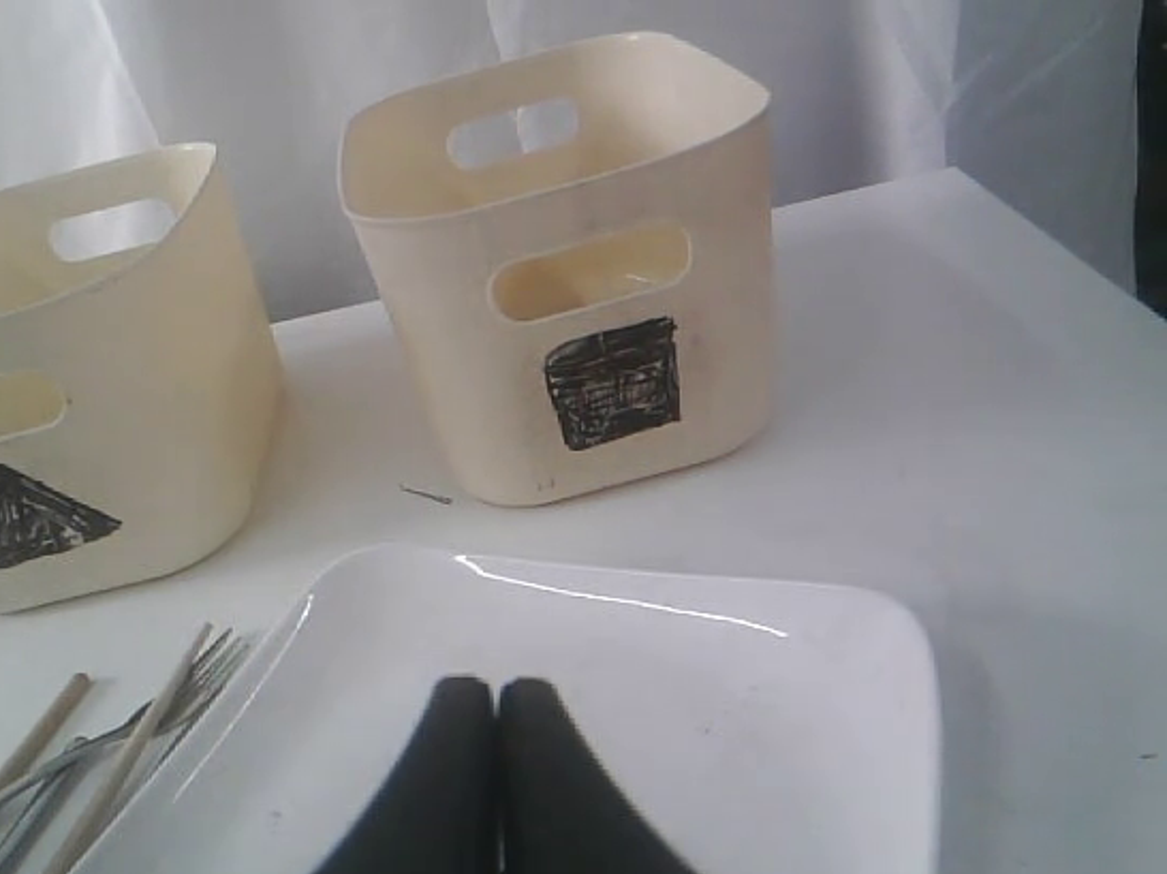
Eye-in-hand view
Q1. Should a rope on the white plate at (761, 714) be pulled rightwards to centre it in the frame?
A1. no

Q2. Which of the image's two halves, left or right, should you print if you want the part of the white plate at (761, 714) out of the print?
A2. left

